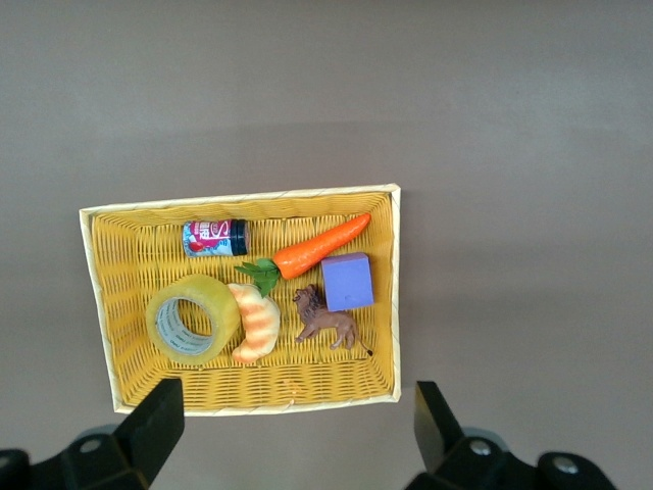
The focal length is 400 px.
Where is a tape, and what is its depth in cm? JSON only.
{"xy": [187, 347], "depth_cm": 52.5}
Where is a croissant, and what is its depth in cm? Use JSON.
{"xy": [259, 311], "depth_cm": 53.0}
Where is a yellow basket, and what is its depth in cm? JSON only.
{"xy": [133, 240], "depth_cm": 53.5}
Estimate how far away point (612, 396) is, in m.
0.602
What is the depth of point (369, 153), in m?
0.529
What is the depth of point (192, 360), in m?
0.512
